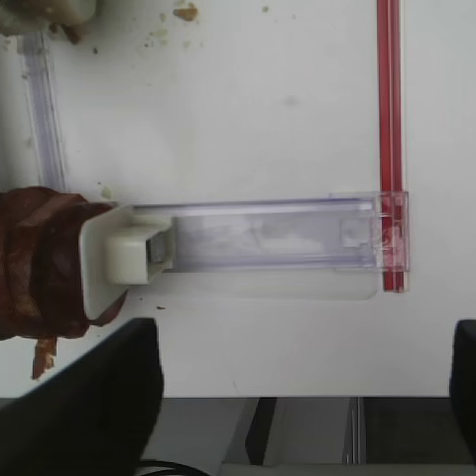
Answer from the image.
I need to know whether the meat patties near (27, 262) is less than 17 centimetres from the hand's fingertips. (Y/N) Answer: Y
